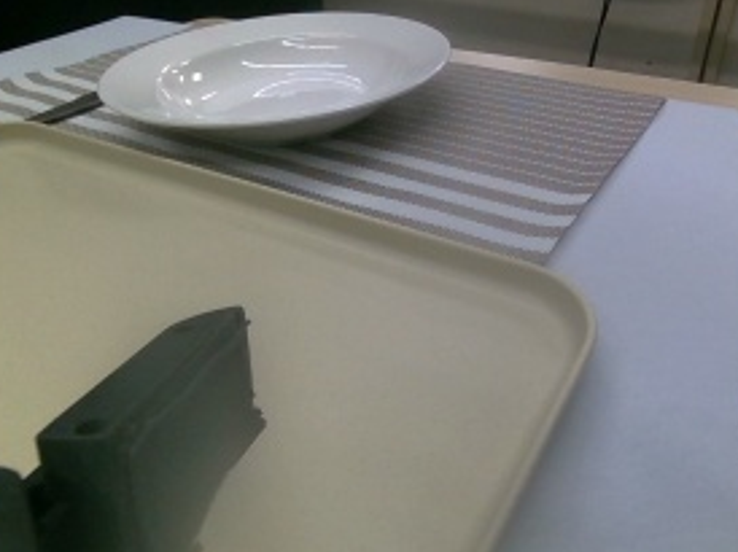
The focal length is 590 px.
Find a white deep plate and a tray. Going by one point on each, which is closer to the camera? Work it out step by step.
White deep plate: pixel (270, 79), depth ≈ 40.4 cm
Tray: pixel (60, 240), depth ≈ 25.8 cm
Comparison: 25.8 < 40.4
Closer: tray
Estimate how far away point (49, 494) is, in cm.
6.2
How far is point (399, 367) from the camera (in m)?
0.193
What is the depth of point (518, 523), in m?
0.153
